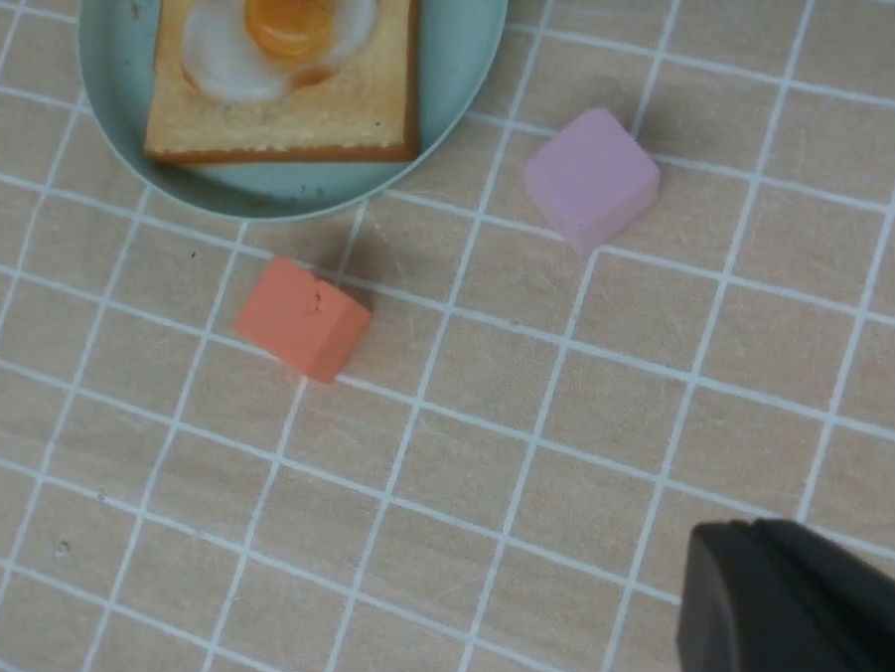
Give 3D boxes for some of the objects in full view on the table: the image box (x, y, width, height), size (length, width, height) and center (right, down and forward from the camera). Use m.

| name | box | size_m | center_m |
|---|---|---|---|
| orange cube | [233, 255, 139, 129] | [0.040, 0.034, 0.034] | [-0.054, -0.004, 0.353] |

